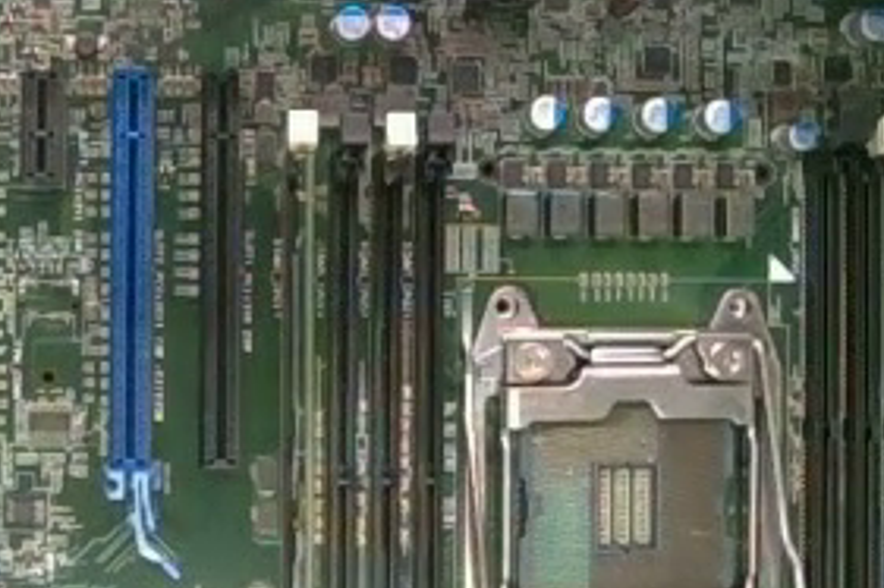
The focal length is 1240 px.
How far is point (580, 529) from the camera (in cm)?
29.0
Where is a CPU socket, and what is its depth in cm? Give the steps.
Pixel: (627, 558)
Edge pixels: (462, 507), (786, 498)
Size in the image = √((786 - 462)² + (507 - 498)²) = 324 px
Actual size ≈ 7.8 cm
Depth = focal length × actual size / size in the image = 1240 × 7.8 / 324 = 29.9 cm
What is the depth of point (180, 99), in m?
0.290
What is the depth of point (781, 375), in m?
0.296
